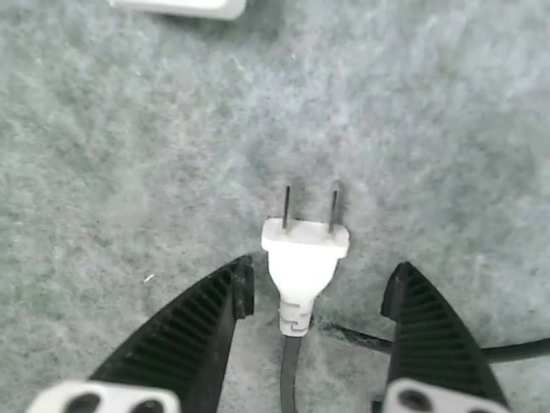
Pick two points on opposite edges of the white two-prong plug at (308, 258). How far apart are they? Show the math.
Physical size ≈ 2.4 cm
Edge pixels: (268, 267), (347, 250)
Apparent size = sqrt((347 - 268)^2 + (267 - 250)^2) = 81 px
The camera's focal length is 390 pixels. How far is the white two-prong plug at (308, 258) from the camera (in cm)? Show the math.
Depth = focal length * physical size / apparent size = 390 * 2.4 / 81 = 11.6 cm
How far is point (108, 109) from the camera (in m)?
0.10
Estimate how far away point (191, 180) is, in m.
0.11
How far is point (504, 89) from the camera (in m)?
0.10
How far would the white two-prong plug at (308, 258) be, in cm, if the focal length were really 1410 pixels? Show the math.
Depth = focal length * physical size / apparent size = 1410 * 2.4 / 81 = 41.8 cm
